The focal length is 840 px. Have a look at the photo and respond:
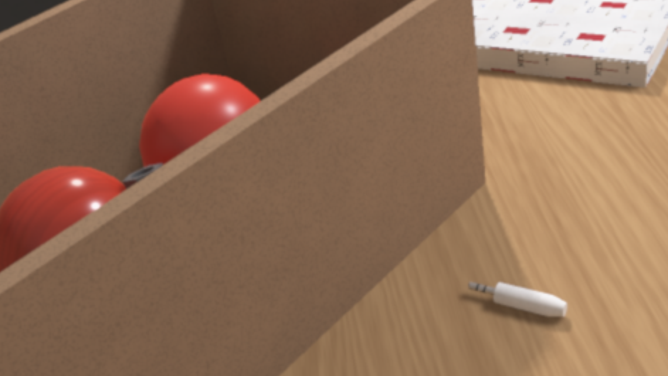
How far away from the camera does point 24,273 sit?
25.9cm

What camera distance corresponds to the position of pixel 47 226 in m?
0.33

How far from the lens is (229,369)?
343mm

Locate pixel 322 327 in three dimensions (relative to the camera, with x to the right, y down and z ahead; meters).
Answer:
(-0.005, 0.064, 0.385)

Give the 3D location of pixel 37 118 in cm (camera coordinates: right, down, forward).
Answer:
(-16.4, -3.8, 45.7)

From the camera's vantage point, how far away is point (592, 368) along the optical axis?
0.35 m

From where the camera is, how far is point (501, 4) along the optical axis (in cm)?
61.0

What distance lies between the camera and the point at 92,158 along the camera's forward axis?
49.2 centimetres

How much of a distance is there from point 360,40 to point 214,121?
7.5 centimetres

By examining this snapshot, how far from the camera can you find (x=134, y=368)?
11.92 inches

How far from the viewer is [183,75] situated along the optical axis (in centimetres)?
52.7

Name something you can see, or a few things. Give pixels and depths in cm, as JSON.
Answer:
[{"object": "plug", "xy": [524, 298], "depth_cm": 37.5}, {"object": "book", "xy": [572, 12], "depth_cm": 58.2}]
